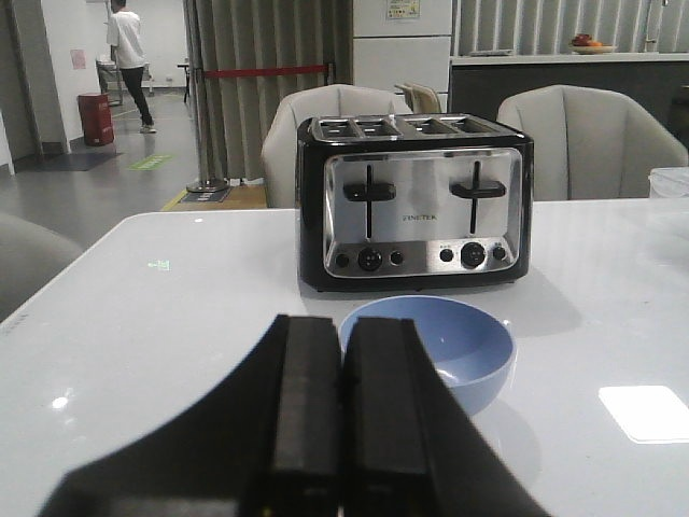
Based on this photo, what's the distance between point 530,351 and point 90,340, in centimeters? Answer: That's roughly 42.2 cm.
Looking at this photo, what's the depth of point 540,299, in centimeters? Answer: I'd estimate 59.1 cm.
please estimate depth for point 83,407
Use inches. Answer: The camera is 16.7 in from point 83,407.
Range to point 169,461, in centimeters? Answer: About 6.7 cm.
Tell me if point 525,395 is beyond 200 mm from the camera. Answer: yep
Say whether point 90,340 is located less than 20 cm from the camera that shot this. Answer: nope
